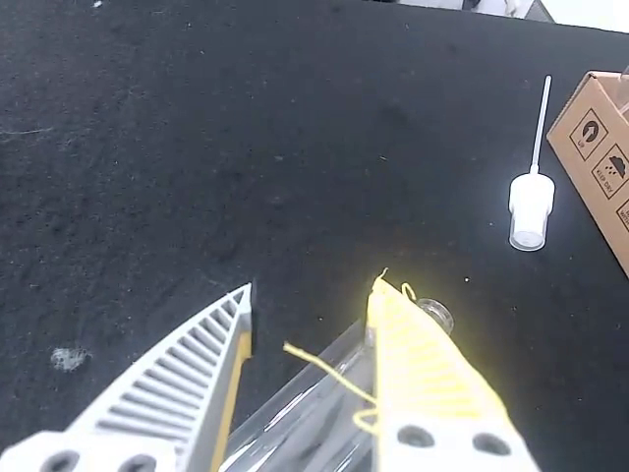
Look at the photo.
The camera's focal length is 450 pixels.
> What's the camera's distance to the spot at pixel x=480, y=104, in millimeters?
332
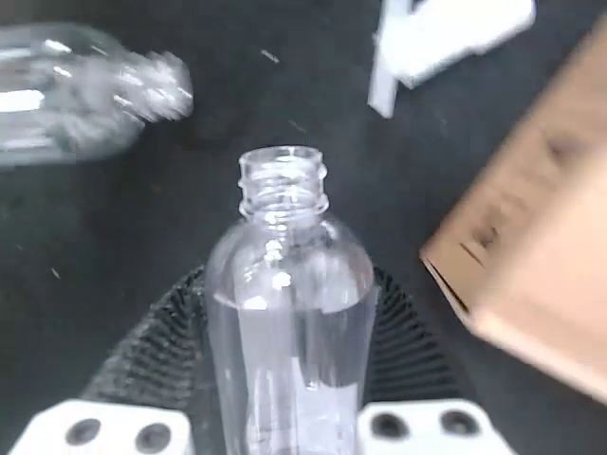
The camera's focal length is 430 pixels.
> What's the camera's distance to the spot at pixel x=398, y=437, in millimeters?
75
